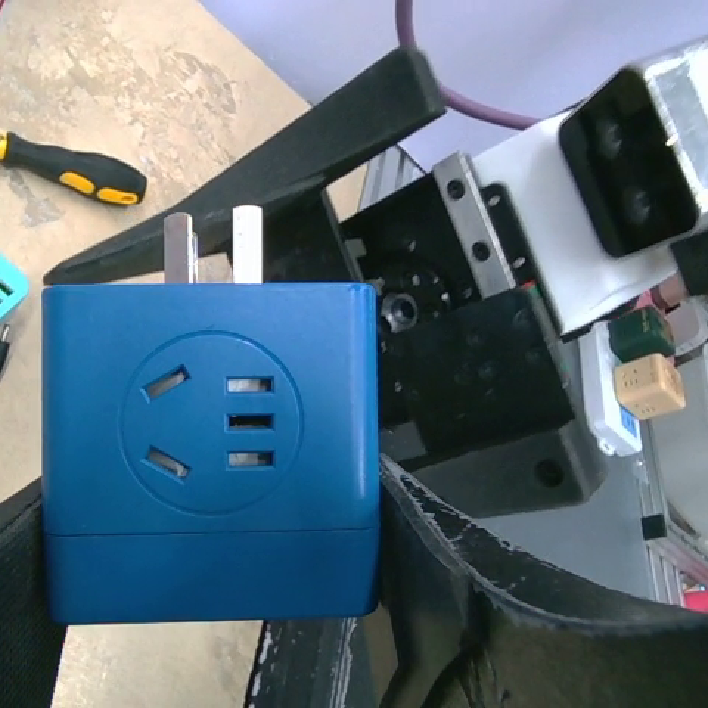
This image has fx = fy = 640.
To get the blue socket block at 213,453 out of the picture by the shortest sideways route, do I slide it left or right?
Answer:
Left.
If this photo were flipped upside down, would the screwdriver at 99,176 appear above the blue socket block at 213,453?
Answer:
No.
Reading the image from its right edge, does the screwdriver at 99,176 come later than the blue socket block at 213,453?
Answer:
Yes.
If the photo is rotated 90 degrees clockwise, which ends up farther left: the screwdriver at 99,176 or the blue socket block at 213,453?
Answer:
The blue socket block.
